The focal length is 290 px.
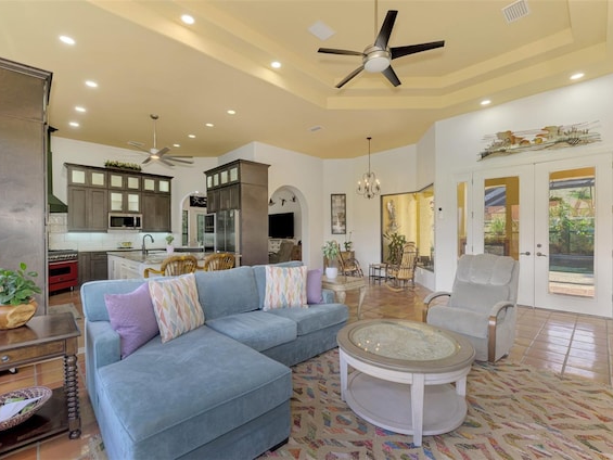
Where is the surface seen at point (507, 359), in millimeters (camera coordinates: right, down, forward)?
(2053, 1327, 2977)

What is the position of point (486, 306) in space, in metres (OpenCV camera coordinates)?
(1.99, 0.85, 3.21)

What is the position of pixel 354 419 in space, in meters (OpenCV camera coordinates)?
(0.34, 1.34, 2.04)

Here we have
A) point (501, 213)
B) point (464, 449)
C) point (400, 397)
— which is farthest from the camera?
point (501, 213)

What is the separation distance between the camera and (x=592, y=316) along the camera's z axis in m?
4.31

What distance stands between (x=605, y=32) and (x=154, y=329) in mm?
5666

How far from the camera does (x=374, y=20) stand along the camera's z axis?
317 centimetres

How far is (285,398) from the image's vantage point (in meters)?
1.76

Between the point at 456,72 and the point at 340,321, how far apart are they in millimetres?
4189

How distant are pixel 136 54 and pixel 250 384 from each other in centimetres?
379

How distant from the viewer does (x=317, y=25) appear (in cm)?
337

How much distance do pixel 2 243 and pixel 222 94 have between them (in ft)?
10.5

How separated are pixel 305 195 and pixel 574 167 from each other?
5313 millimetres

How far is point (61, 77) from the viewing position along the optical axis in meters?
3.80

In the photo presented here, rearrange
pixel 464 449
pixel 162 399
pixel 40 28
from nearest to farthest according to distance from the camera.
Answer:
pixel 162 399
pixel 464 449
pixel 40 28

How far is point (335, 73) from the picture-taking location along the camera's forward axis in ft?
14.6

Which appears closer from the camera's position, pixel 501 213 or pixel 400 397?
pixel 400 397

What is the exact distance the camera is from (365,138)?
660cm

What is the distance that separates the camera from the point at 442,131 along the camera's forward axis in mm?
5662

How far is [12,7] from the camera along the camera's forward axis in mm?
2666

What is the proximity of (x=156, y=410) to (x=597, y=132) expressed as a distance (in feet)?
20.0

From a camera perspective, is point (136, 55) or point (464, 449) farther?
point (136, 55)
